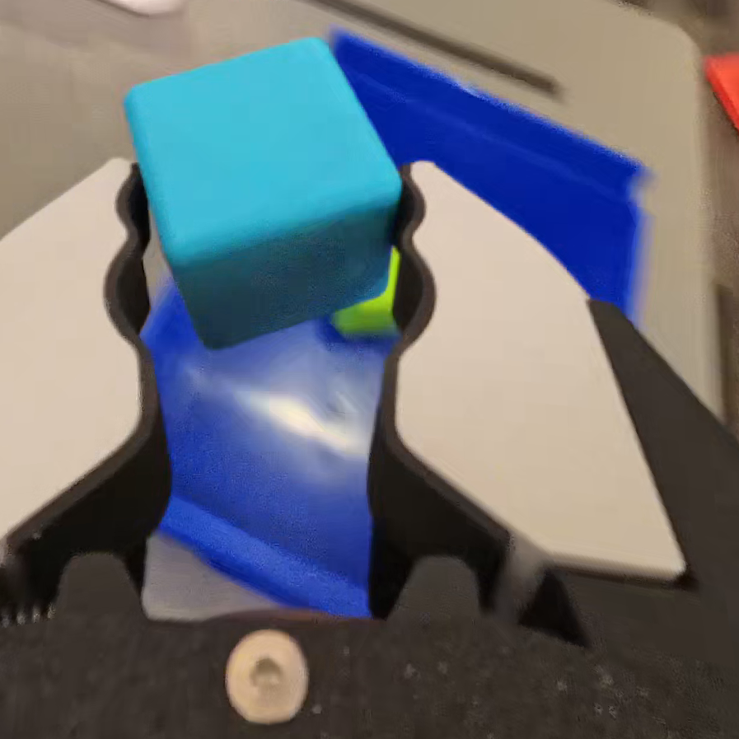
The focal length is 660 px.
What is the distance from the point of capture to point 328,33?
51.8 cm

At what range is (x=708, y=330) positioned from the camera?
516 mm

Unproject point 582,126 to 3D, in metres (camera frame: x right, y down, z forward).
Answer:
(0.178, -0.214, 0.565)

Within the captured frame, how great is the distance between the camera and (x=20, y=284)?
0.086 meters

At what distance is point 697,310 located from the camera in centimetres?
52.1

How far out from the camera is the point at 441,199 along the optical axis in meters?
0.111

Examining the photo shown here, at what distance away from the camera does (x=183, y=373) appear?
1.236 ft

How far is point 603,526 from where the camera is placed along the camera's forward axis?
0.238 ft

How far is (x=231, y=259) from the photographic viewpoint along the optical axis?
0.106 metres

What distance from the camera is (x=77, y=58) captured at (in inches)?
16.92
